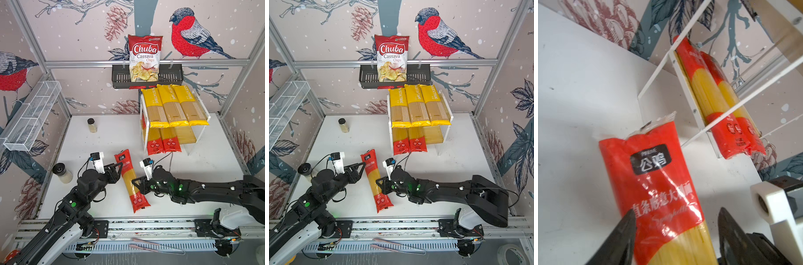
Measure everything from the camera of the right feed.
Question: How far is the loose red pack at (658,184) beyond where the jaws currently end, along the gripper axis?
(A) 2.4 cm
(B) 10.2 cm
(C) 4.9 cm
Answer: C

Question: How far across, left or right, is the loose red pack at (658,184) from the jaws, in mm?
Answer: Left by 16 mm.

